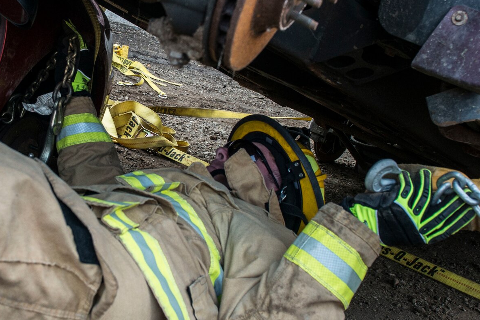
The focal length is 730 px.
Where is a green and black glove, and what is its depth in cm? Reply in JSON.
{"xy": [410, 210], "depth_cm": 125.1}
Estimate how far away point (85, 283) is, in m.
0.971
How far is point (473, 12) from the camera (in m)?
1.149
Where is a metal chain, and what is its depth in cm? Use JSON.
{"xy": [61, 95], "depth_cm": 164.0}
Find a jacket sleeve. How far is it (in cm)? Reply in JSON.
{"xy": [290, 286], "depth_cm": 115.0}
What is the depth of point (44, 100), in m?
1.656
